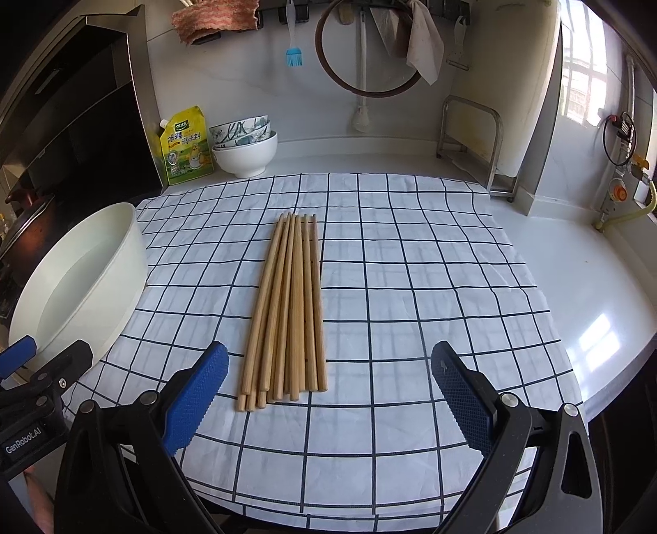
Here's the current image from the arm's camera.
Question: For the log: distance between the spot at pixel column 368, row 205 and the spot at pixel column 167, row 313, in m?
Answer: Just about 0.302 m.

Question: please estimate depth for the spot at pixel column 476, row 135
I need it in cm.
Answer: 35.7 cm or so.

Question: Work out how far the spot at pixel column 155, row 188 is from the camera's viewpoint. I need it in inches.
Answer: Looks like 18.3 in.

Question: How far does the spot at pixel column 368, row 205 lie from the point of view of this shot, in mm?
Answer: Depth: 358 mm.

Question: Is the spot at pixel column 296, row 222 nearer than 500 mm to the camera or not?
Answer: Yes.

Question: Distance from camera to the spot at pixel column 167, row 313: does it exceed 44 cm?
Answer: No.

